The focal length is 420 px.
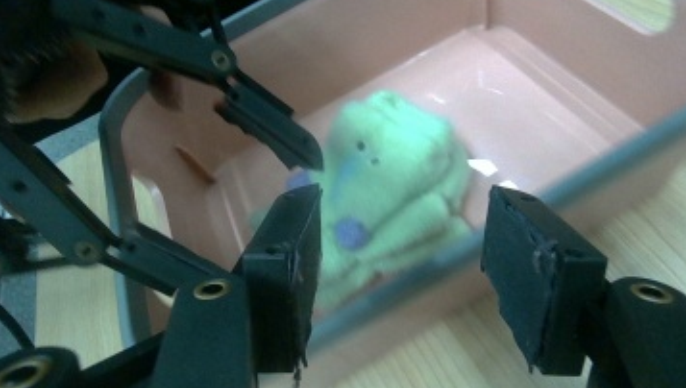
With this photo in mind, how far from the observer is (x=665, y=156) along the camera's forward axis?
16.4cm

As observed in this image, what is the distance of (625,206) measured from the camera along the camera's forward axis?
19.6 centimetres

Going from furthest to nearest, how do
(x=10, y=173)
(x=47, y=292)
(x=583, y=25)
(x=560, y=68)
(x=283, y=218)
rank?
1. (x=47, y=292)
2. (x=560, y=68)
3. (x=583, y=25)
4. (x=10, y=173)
5. (x=283, y=218)

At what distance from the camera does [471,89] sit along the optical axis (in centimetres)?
27.6

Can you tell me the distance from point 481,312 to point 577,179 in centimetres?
9.4

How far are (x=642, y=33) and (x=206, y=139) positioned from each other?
0.256 meters

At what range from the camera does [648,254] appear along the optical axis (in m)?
0.193

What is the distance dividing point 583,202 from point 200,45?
0.135m

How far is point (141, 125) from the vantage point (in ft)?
0.804

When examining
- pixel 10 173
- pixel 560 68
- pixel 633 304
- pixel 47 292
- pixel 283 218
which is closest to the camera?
pixel 633 304

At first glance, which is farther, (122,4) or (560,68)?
(560,68)

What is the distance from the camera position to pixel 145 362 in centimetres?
6.7

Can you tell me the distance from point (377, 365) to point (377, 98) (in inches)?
5.46

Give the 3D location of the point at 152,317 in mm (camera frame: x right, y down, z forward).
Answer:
(-73, 48, 163)

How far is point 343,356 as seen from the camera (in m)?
0.173

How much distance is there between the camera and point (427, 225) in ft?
0.654

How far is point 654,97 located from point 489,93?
0.091m

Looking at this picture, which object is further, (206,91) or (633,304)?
(206,91)

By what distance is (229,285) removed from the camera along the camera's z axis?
7.2 cm

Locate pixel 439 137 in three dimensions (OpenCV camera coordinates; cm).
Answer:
(4.6, -2.7, 19.9)

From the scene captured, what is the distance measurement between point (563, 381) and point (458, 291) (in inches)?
2.45

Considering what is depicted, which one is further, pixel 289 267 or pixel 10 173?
pixel 10 173

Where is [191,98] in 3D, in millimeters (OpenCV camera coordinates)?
(-92, -58, 260)
